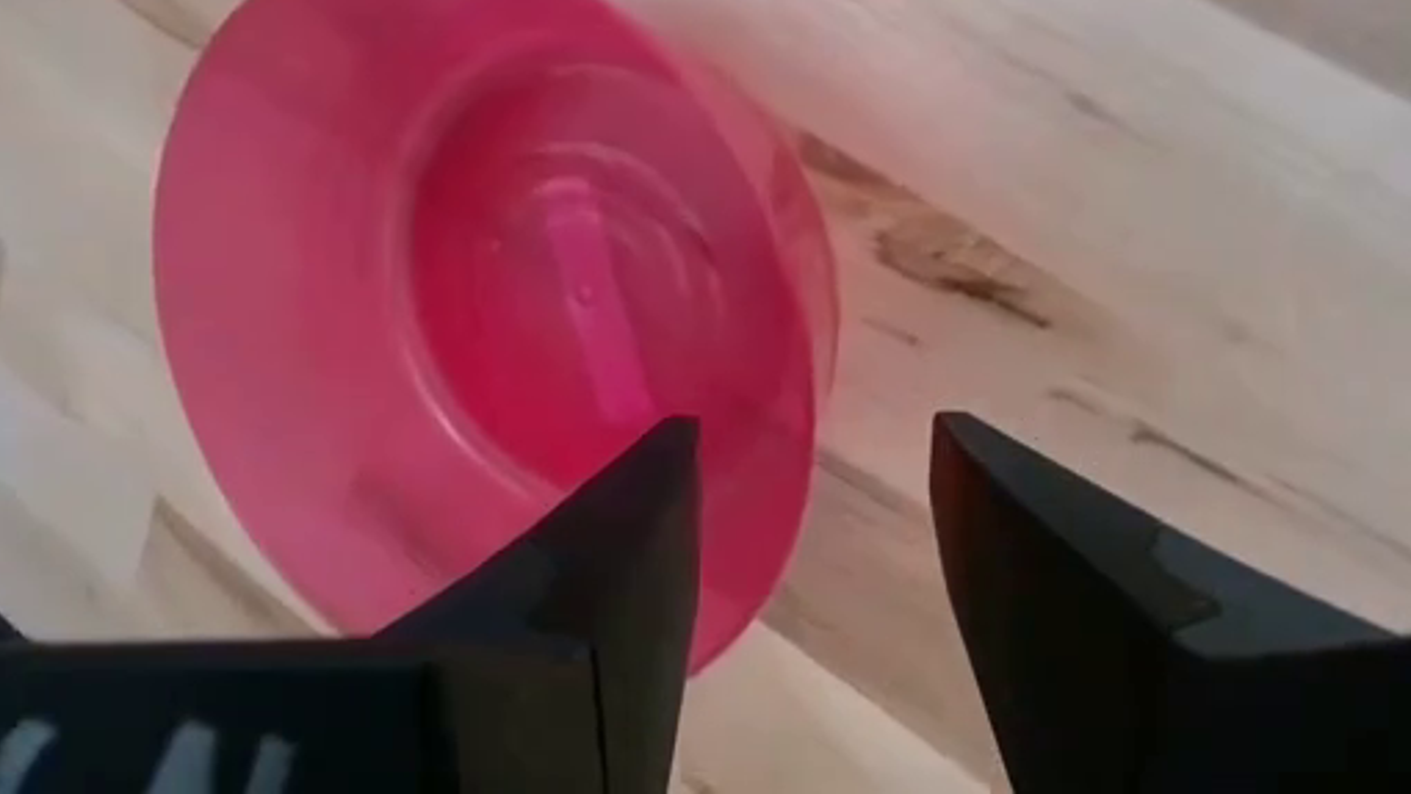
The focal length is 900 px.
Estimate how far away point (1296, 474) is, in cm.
13.3
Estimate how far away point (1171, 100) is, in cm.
12.7
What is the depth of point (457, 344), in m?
0.18
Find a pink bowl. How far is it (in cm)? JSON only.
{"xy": [480, 269], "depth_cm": 17.6}
